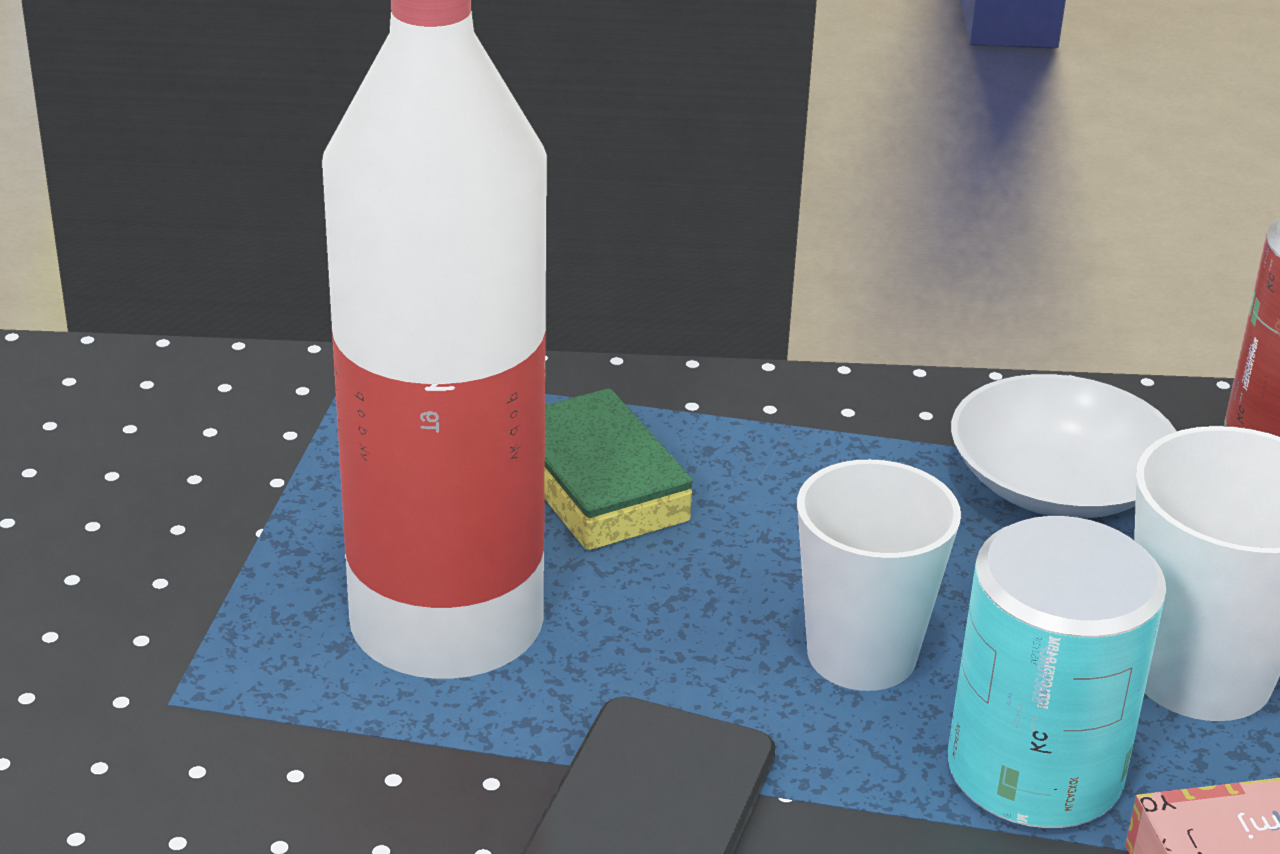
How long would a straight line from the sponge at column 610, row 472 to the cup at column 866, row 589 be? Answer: 0.6 feet.
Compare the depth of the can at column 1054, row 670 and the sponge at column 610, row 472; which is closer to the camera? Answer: The can.
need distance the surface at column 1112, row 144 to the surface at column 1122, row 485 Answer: 6.9 feet.
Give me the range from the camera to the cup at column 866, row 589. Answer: 3.0 feet.
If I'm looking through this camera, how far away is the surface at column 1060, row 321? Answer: 8.9 feet.
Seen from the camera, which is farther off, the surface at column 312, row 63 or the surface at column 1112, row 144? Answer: The surface at column 1112, row 144.
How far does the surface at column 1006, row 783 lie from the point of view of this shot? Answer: 2.9 feet.
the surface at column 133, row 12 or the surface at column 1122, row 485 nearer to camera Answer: The surface at column 1122, row 485.
